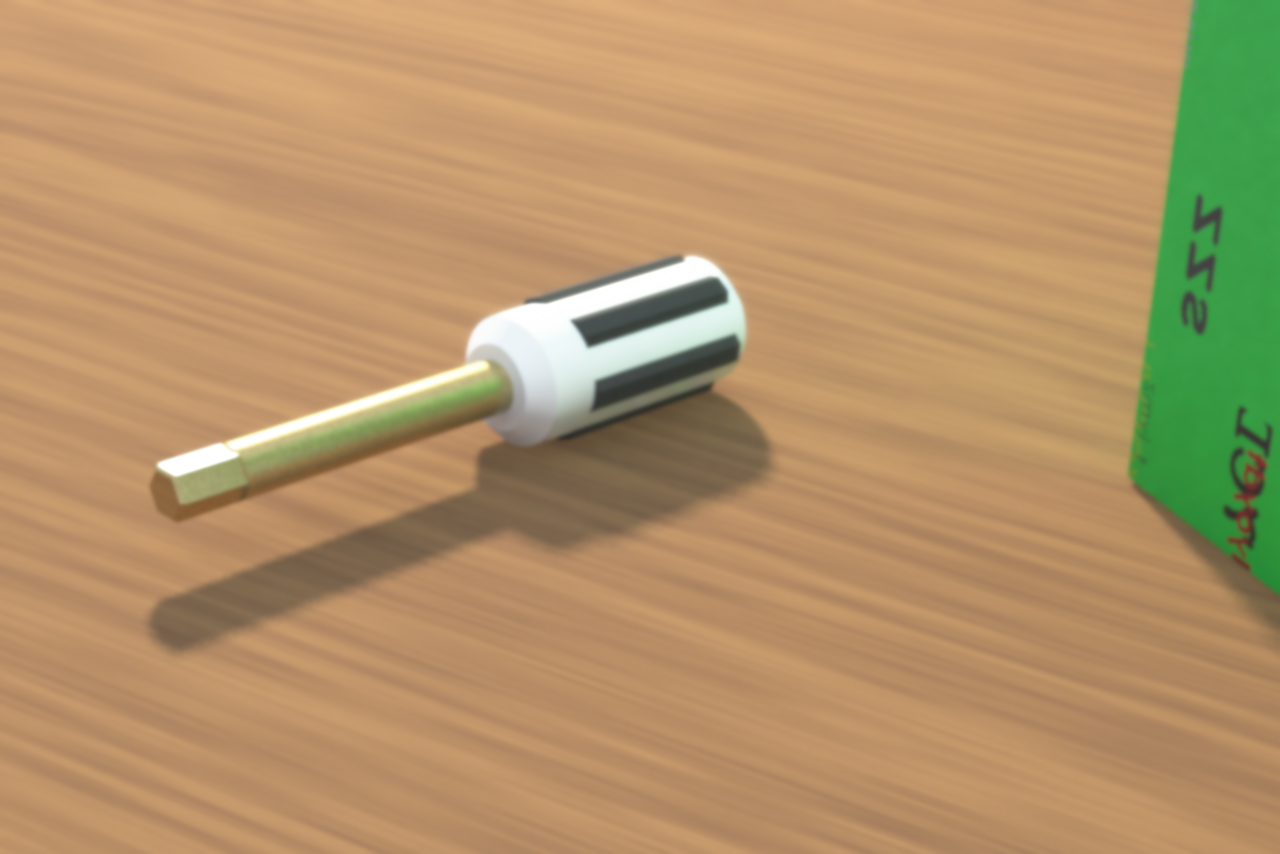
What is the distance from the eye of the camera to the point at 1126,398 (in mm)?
396

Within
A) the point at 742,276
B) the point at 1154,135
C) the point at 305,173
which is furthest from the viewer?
the point at 1154,135

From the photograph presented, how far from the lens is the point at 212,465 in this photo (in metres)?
0.328

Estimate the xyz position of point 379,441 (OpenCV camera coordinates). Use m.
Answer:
(-0.034, 0.002, 0.345)

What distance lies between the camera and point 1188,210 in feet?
1.140

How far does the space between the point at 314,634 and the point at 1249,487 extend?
121mm

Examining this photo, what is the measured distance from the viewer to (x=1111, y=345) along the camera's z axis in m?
0.416

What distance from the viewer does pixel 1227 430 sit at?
1.130ft

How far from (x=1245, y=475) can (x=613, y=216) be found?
0.151 metres

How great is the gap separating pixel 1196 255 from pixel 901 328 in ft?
0.257

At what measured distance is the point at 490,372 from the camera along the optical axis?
1.178 ft

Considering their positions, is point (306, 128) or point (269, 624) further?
point (306, 128)

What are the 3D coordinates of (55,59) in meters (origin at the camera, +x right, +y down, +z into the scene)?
(-0.117, -0.073, 0.530)

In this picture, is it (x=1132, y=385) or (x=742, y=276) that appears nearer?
(x=1132, y=385)

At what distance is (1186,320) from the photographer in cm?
35.1

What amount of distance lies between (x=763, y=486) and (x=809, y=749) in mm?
69

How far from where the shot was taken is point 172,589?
32.6 cm
